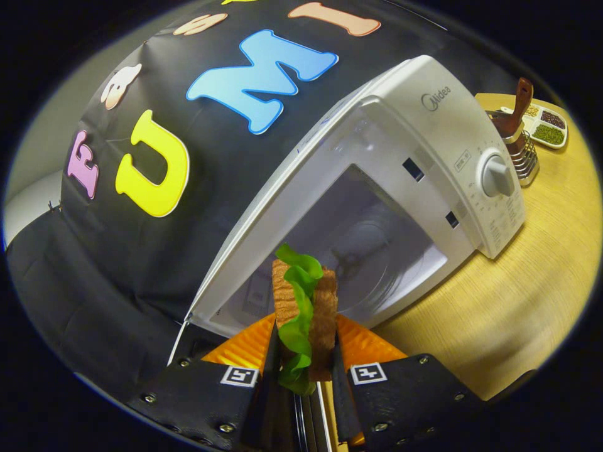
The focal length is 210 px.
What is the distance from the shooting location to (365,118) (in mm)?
116

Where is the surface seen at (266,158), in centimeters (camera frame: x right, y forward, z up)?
(-8.5, 45.6, 18.5)

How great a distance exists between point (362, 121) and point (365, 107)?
0.041 feet

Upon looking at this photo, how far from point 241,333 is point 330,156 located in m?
0.146

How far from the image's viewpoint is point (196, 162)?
1.487ft

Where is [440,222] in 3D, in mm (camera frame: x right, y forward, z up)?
(133, 160, 5)

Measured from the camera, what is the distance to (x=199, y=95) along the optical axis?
373 millimetres

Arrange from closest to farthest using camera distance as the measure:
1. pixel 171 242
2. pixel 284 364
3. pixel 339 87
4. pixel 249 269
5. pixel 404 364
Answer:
pixel 404 364 → pixel 284 364 → pixel 249 269 → pixel 339 87 → pixel 171 242

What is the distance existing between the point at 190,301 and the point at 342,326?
790 mm

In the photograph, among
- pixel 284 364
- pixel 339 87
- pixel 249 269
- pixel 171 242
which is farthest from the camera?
pixel 171 242

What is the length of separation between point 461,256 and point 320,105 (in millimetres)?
448

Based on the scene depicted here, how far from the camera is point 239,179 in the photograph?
47.7 centimetres

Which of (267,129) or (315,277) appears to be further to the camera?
(267,129)

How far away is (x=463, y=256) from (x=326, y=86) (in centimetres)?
48.4

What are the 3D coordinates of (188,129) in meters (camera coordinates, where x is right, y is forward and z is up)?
(-0.299, 0.413, 0.294)

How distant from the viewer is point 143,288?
64.8 centimetres

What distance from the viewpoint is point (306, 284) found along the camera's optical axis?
11.1 cm

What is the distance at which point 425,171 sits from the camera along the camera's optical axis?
130 millimetres

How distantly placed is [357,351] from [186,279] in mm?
718

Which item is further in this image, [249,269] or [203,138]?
[203,138]

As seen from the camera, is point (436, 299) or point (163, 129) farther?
point (163, 129)

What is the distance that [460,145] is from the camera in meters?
0.100

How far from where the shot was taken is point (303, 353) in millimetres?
88
